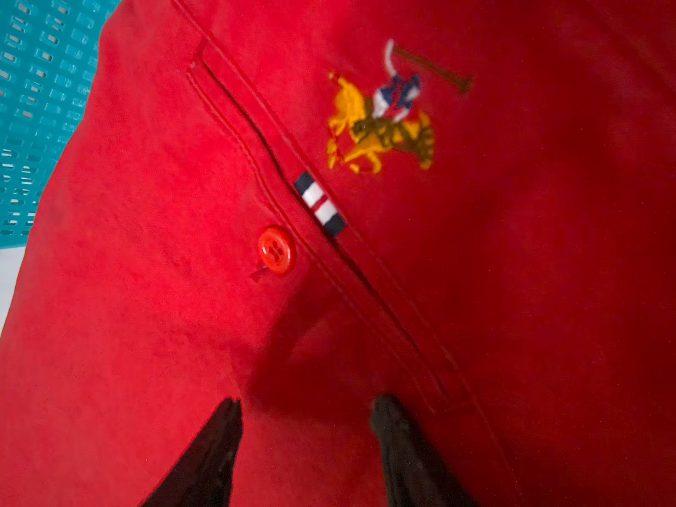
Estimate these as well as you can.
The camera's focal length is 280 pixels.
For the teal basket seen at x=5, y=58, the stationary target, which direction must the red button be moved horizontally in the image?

left

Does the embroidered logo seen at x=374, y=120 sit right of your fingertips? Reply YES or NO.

YES

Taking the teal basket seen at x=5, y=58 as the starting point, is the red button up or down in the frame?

down

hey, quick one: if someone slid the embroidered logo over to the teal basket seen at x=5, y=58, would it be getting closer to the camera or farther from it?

farther

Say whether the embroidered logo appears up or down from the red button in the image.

up

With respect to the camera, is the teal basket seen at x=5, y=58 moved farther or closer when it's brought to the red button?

closer

